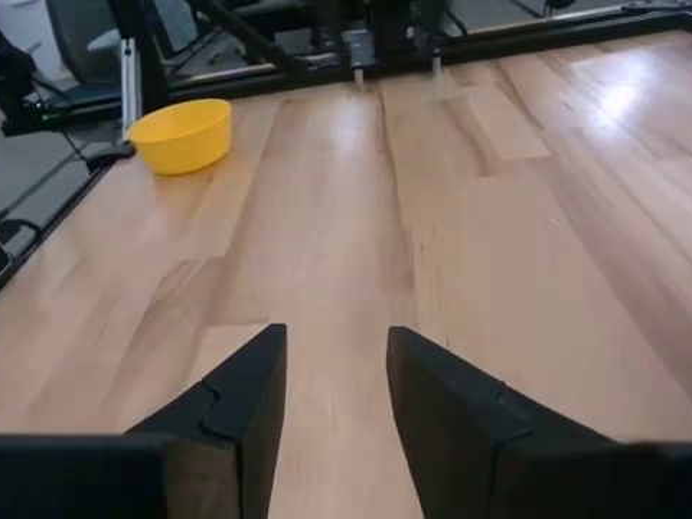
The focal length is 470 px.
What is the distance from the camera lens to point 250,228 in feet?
1.29

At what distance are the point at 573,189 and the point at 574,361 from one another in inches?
6.98

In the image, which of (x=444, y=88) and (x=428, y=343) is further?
(x=444, y=88)

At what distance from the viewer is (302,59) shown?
0.70 meters

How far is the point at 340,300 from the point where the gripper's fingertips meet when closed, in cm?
19.7

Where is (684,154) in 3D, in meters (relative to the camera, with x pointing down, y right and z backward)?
(-0.083, 0.269, -0.397)

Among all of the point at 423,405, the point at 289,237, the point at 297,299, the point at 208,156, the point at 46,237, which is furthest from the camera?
the point at 208,156

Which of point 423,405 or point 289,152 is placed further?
point 289,152

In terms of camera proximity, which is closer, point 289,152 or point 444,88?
point 289,152

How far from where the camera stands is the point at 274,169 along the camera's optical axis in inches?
18.98

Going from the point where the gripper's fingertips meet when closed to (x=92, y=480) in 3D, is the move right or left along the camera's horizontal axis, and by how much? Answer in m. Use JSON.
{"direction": "left", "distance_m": 0.018}

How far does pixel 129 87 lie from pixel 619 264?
64.1 centimetres

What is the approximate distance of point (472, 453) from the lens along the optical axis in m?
0.07

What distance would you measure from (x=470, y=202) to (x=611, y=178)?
4.34 inches

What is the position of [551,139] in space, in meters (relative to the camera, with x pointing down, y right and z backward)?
(-0.111, 0.189, -0.451)

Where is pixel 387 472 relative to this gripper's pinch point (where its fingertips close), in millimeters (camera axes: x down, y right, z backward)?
(76, 18, -101)

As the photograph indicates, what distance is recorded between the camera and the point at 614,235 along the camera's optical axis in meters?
0.33

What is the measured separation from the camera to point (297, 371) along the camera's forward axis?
0.860 ft

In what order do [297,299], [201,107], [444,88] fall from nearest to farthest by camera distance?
[297,299] < [201,107] < [444,88]

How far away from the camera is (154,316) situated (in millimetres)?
315

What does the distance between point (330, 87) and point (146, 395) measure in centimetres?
54.6

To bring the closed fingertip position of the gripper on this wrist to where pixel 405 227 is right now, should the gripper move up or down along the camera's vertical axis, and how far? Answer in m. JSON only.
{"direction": "up", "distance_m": 0.044}

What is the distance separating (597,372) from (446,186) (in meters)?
0.21

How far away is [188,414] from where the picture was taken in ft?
0.20

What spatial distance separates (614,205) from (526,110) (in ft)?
0.66

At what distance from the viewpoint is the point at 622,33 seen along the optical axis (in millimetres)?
667

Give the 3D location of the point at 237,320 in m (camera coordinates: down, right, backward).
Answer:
(0.040, -0.072, -0.303)
